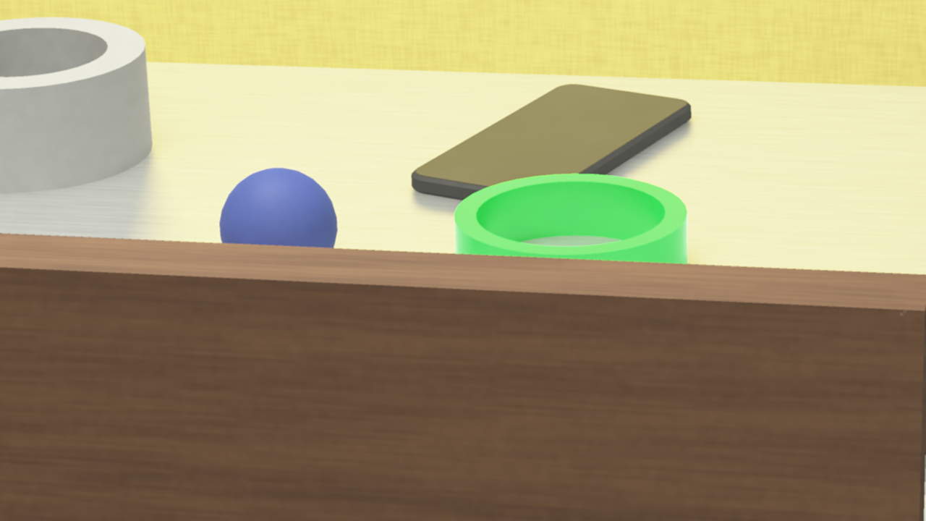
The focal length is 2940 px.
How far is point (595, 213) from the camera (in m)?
1.218
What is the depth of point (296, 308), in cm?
61.9
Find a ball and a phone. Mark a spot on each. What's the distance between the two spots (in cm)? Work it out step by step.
Ball: pixel (278, 211), depth ~ 115.3 cm
Phone: pixel (554, 140), depth ~ 131.3 cm
Difference across the image ~ 11.8 cm
Depth difference = 131.3 - 115.3 = 16.0 cm
Straight-line distance = sqrt(difference across the image**2 + depth difference**2) = sqrt(11.8**2 + 16.0**2) = 19.9 cm
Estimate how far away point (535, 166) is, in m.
1.280
